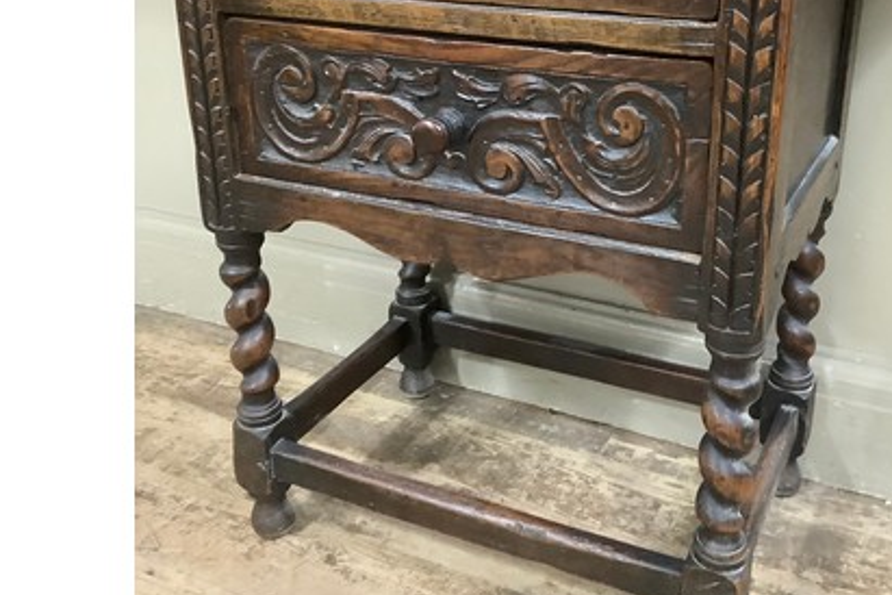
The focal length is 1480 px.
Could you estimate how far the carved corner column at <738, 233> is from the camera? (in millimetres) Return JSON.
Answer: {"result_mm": 1049}
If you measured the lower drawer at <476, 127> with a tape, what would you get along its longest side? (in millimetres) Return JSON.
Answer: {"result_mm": 362}
